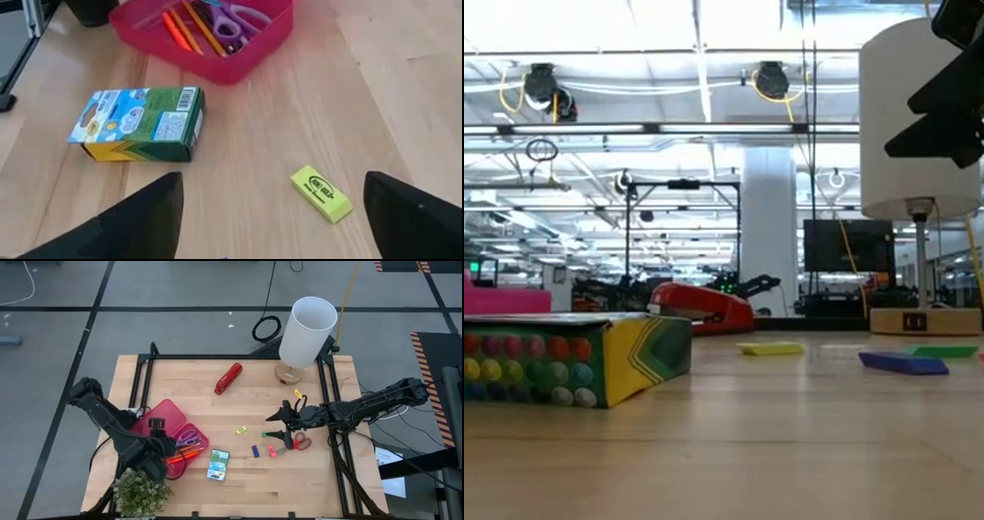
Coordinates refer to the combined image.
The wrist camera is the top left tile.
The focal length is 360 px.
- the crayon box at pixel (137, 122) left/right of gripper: left
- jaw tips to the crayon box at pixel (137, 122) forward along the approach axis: 0.213 meters
